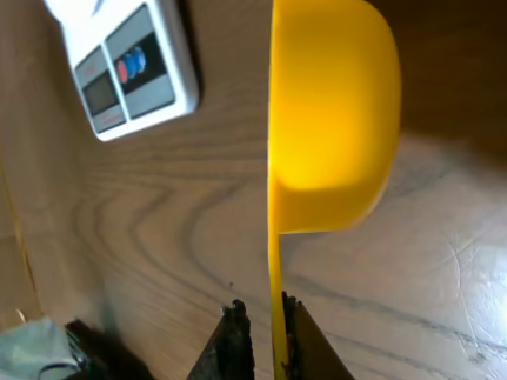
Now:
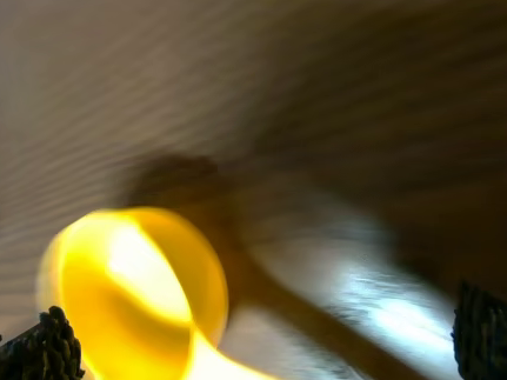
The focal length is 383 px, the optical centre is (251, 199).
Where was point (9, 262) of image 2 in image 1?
[215, 130]
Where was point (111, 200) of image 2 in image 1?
hidden
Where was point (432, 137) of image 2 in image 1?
out of view
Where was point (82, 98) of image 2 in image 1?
out of view
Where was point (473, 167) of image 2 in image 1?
out of view
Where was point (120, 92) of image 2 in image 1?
out of view
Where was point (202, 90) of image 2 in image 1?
out of view
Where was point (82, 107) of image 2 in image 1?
out of view
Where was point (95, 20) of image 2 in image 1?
out of view
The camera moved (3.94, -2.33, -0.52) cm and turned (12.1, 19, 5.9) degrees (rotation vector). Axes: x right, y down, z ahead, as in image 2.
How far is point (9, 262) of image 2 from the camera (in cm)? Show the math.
Match in image 1: (215, 130)
Lens distortion: small
Corrected for the turn = (215, 130) rotated by (-12.1, -19, -5.9) degrees = (76, 221)
Parallax in x = 76 − 9 = 67 px
Pixels from centre = 76 − 251 = -175 px
Depth = (focal length × move right − pixels from centre × move ahead) ÷ parallax = (383 × 3.94 − (-175) × (-0.52)) ÷ 67 = (1509.02 − 91) ÷ 67 = 1418.02 ÷ 67 = 21.2 cm
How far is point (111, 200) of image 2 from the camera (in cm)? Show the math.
Match in image 1: hidden, so can't triangulate
Depth ≈ 16.1 cm
